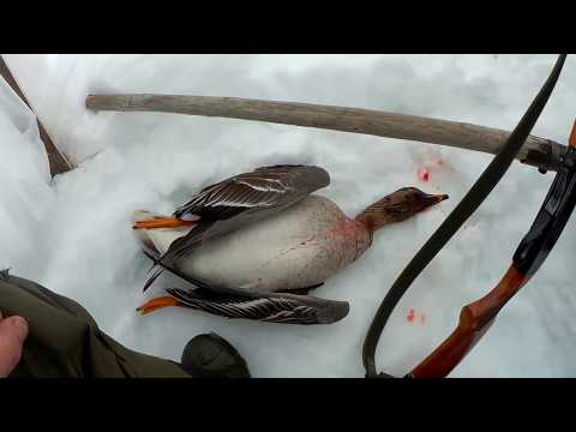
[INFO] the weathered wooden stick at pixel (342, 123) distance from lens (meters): 1.34
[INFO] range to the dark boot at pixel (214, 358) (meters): 1.41
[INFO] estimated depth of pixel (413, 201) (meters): 1.47
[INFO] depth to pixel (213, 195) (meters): 1.39
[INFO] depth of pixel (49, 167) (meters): 1.55
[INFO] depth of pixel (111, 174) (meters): 1.56
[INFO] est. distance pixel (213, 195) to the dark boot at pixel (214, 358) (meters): 0.32
